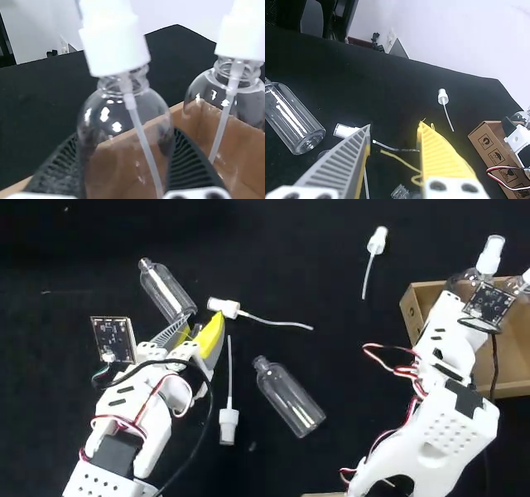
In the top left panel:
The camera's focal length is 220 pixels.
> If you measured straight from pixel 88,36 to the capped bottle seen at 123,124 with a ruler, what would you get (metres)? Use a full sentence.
Measured point to point, pixel 88,36 and the capped bottle seen at 123,124 are 0.039 metres apart.
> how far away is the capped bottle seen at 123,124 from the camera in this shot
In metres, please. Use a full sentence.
Seen from the camera, the capped bottle seen at 123,124 lies at a depth of 0.098 metres.
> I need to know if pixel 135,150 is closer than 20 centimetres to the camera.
yes
